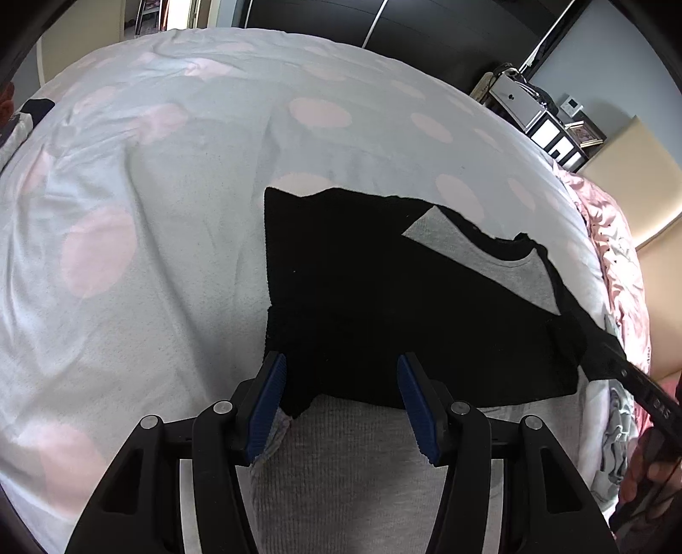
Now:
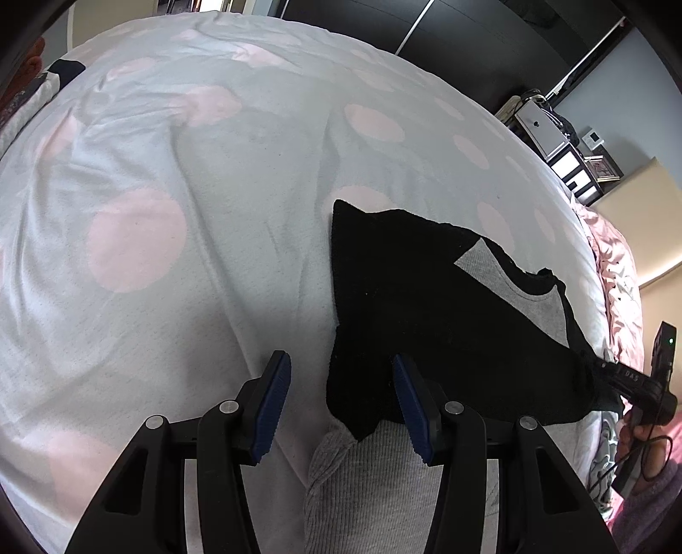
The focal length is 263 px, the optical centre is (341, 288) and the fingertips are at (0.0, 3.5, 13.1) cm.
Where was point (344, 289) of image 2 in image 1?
[275, 271]
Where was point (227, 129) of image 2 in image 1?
[173, 142]
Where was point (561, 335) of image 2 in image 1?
[549, 302]
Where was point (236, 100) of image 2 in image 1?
[184, 114]
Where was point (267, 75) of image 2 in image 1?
[215, 85]
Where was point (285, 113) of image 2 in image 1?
[228, 118]
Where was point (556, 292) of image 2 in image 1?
[536, 256]
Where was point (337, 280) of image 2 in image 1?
[269, 263]
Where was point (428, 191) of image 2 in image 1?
[376, 169]
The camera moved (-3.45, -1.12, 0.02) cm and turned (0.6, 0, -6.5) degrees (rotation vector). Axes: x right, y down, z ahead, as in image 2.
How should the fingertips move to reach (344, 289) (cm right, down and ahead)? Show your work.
In image 1: (275, 271)
Lens distortion: small
With the camera's turn undone = (275, 271) rotated by (-0.6, 0, 6.5) degrees = (277, 266)
Parallax in x = 277 - 344 = -67 px
Pixels from centre = 277 - 341 = -64 px
Depth = (focal length * move right - pixels from centre * move ahead) / parallax = (263 * (-3.45) - (-64) * 0.02) / (-67) = (-907.35 - (-1.28)) / (-67) = -906.07 / (-67) = 13.5 cm
Right of the camera = (x - centre x) * depth / focal length = (344 - 341) * 13.5 / 263 = 0.2 cm
Down from the camera = (y - centre y) * depth / focal length = (289 - 288) * 13.5 / 263 = 0.1 cm
Offset = (right, down, depth) - fingertips = (0.2, 0.1, 13.5) - (0.0, 3.5, 13.1) = (0.2, -3.4, 0.4) cm
Would closing now pinch that exact spot? no
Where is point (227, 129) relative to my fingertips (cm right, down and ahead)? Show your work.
In image 1: (173, 142)
Lens distortion: too large to triangulate
Depth by eye: about 14.3 cm
Right of the camera: about -7.8 cm
Down from the camera: about -10.9 cm
Offset = (right, down, depth) - fingertips = (-7.8, -10.9, 14.3) - (0.0, 3.5, 13.1) = (-7.8, -14.4, 1.2) cm
Would closing now pinch that exact spot? no
